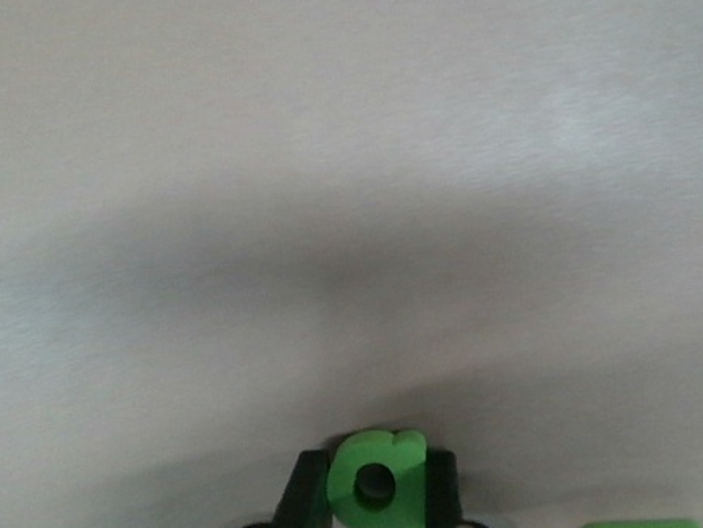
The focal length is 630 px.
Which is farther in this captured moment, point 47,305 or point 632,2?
point 47,305

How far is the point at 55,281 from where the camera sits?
16.7cm

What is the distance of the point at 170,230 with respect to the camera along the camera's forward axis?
0.161m

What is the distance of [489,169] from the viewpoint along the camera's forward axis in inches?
5.84

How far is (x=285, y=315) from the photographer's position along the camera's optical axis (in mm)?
159

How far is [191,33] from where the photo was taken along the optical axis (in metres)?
0.156

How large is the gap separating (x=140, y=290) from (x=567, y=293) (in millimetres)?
107

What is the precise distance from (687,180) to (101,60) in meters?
0.145

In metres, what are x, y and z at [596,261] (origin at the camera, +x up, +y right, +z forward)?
(0.001, 0.059, 0.147)

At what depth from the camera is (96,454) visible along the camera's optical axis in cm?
17.0

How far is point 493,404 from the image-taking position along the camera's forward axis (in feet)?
0.504

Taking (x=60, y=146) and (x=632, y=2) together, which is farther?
(x=60, y=146)

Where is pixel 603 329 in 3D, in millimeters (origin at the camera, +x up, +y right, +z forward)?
(-16, 62, 148)

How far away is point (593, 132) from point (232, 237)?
0.300 ft

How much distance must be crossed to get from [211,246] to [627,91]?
108 millimetres

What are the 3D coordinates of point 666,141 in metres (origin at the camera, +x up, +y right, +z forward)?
(0.029, 0.075, 0.141)

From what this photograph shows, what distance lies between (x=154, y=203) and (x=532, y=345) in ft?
0.328

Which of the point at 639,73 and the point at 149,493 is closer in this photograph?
the point at 639,73

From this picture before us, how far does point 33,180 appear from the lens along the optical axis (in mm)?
165

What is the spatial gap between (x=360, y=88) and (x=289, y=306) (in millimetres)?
56

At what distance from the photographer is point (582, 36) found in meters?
0.142
